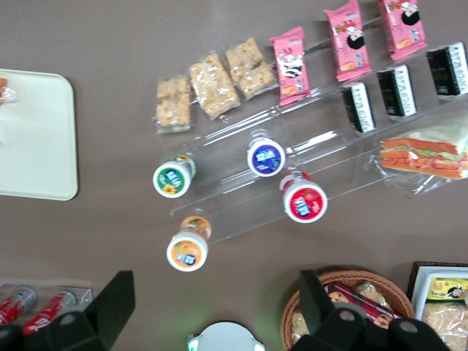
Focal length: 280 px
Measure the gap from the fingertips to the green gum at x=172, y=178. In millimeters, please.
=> about 292 mm
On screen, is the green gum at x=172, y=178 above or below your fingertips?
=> above
